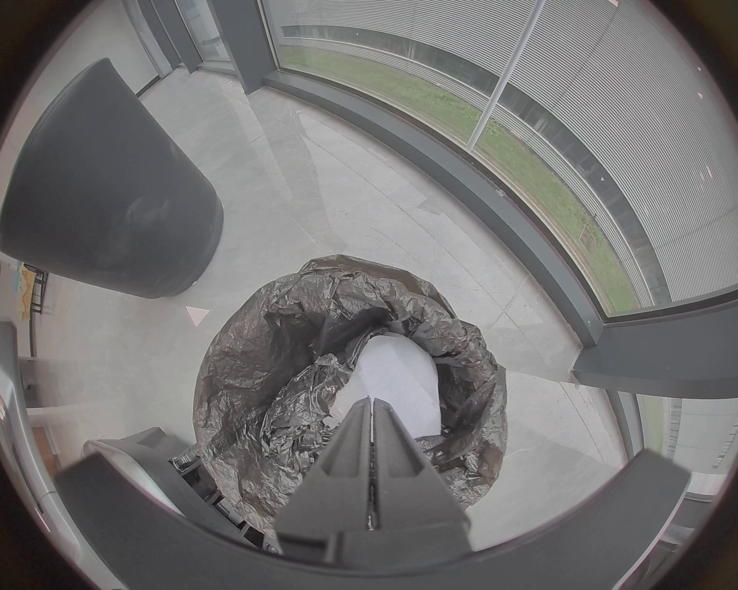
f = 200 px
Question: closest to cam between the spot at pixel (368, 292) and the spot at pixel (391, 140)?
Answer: spot at pixel (368, 292)

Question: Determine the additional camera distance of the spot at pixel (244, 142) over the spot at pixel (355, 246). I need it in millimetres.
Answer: 60

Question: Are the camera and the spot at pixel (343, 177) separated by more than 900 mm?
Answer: No

